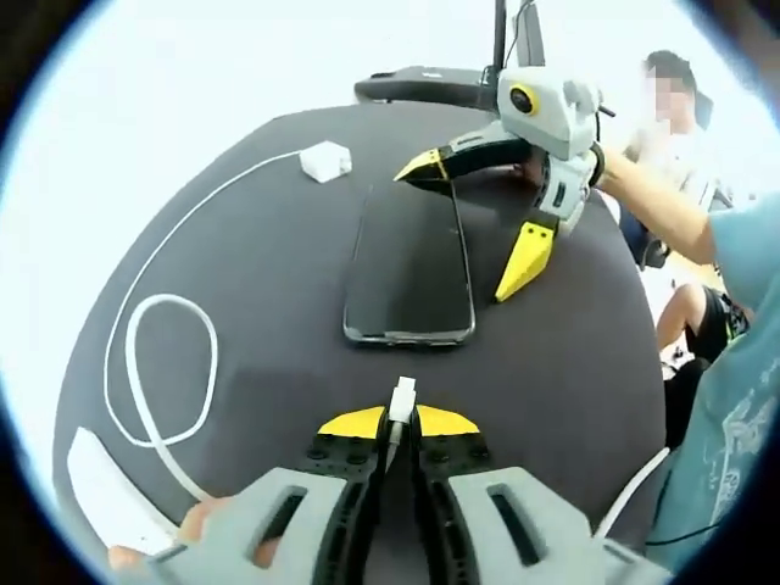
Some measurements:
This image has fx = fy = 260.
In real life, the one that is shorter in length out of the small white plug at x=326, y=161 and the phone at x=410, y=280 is the small white plug.
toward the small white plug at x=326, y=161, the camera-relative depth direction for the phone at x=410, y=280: farther
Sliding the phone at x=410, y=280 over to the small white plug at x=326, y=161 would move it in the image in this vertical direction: up.
